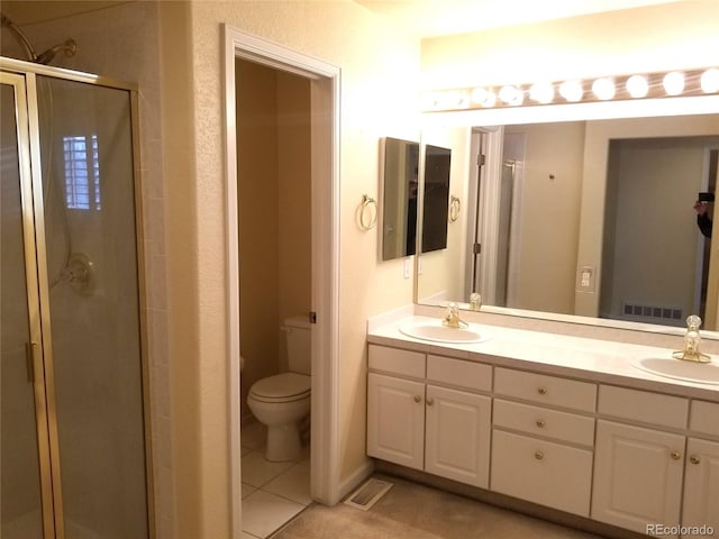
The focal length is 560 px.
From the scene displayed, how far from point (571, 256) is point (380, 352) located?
1.12 meters

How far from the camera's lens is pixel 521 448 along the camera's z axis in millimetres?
2588

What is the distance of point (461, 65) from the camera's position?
10.2ft

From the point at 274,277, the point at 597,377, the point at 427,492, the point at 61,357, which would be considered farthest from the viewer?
the point at 274,277

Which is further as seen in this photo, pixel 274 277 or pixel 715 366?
pixel 274 277

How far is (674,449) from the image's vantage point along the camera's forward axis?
7.42ft

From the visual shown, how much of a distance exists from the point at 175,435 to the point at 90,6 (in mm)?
1639

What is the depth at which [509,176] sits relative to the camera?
307 centimetres

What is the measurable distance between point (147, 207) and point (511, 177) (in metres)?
1.94

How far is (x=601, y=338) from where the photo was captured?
112 inches

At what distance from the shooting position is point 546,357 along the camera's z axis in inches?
101

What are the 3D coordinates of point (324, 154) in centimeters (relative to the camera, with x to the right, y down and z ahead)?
(-16, -52, 252)

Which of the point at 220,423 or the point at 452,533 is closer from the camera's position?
the point at 220,423

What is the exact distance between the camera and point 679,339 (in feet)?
8.75

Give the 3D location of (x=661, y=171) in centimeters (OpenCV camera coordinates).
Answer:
(145, -47, 268)

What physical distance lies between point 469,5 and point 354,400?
201cm

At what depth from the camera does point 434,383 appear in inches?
109

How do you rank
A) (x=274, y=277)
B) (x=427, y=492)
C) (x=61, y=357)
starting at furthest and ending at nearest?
(x=274, y=277)
(x=427, y=492)
(x=61, y=357)

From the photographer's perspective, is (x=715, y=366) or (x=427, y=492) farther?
(x=427, y=492)

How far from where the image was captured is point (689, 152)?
262 centimetres

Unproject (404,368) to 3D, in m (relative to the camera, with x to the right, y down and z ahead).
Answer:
(0.23, 0.51, 2.86)

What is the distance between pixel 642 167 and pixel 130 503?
2725 mm

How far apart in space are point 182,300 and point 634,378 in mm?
1830
